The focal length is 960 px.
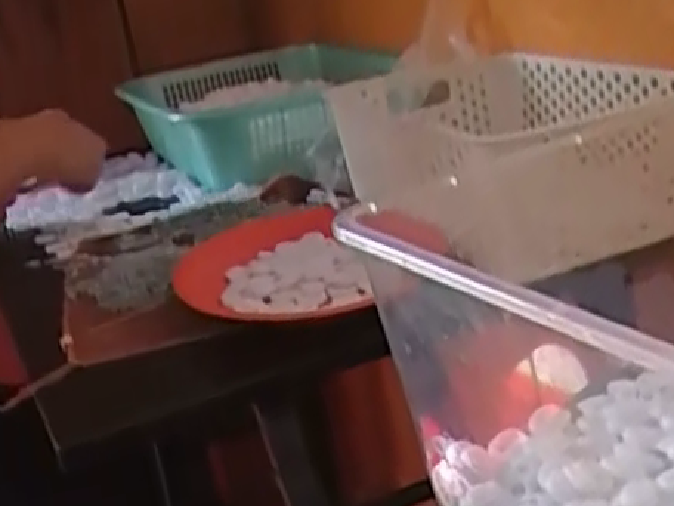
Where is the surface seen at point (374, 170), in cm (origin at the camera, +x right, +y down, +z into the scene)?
(3.7, -8.1, 94.8)

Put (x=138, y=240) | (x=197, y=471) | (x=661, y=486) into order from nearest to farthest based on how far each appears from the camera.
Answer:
(x=661, y=486) < (x=197, y=471) < (x=138, y=240)

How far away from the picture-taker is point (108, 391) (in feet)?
2.163

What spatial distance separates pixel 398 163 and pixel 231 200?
17.0 centimetres

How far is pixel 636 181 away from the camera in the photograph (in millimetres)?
688

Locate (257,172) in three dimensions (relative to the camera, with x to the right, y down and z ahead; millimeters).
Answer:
(-87, -89, 1056)

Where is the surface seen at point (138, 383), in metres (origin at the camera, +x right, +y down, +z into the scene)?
(-0.136, 0.089, 0.653)

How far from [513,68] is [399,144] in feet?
0.456

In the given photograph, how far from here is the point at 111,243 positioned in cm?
86.8

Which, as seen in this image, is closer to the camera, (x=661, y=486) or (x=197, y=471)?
(x=661, y=486)

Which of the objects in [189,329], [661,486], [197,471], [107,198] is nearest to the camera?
[661,486]

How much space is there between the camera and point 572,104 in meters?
0.898

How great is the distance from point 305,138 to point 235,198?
12.5 centimetres

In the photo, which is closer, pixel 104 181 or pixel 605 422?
pixel 605 422

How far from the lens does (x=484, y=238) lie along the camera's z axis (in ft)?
2.265

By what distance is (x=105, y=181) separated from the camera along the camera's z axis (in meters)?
1.117

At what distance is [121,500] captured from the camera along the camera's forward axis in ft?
2.097

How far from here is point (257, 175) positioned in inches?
41.62

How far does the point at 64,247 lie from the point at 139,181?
0.682ft

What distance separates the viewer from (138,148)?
1.275m

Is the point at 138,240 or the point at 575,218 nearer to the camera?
the point at 575,218

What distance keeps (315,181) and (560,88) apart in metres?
0.246

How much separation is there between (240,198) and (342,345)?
345 mm
